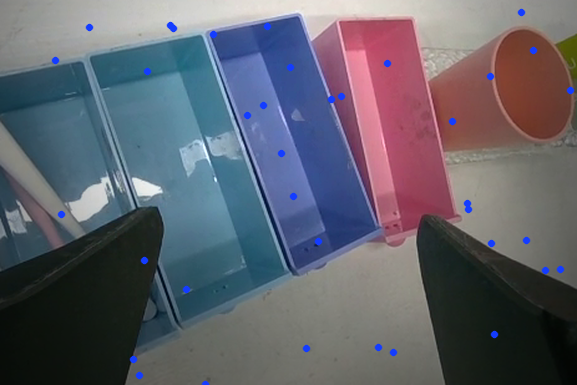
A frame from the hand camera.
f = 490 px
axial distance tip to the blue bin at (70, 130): 14.4 centimetres
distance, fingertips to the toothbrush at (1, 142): 19.2 centimetres
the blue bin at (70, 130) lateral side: Left
